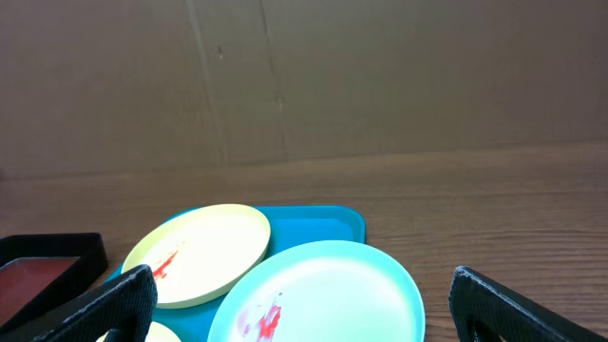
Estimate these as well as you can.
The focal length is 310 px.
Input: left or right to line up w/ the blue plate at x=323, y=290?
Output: Right.
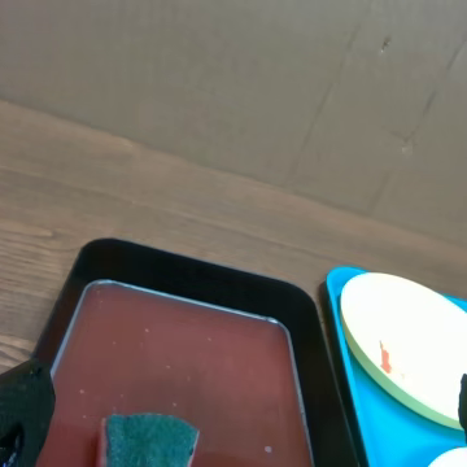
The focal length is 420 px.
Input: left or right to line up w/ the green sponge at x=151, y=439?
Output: Left.
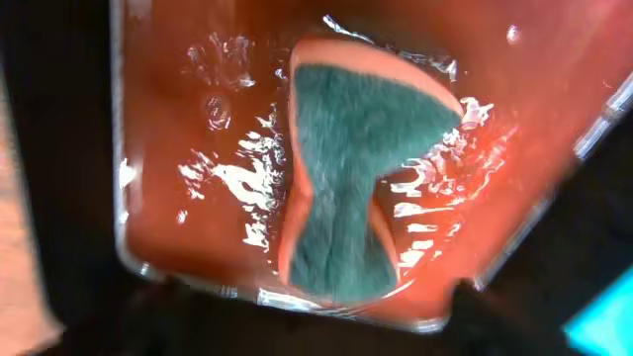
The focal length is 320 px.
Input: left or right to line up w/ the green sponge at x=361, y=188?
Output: Right.
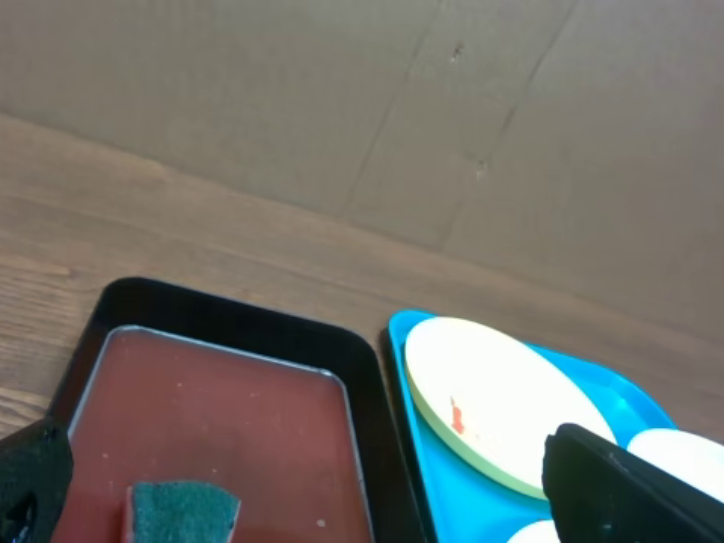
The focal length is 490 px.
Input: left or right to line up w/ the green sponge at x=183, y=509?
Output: Left.
